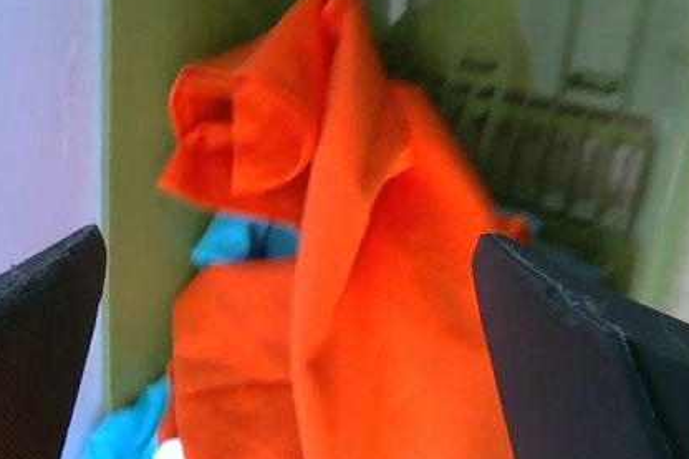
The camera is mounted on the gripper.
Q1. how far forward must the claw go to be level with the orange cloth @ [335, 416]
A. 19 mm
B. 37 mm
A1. A

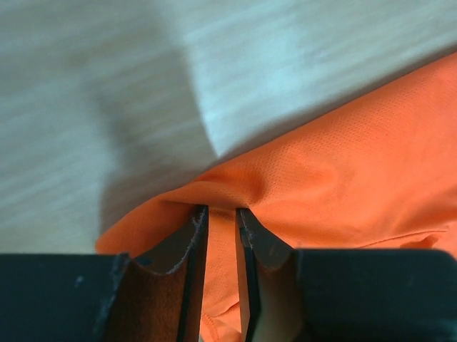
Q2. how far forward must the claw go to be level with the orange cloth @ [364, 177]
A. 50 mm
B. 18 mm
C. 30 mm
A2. B

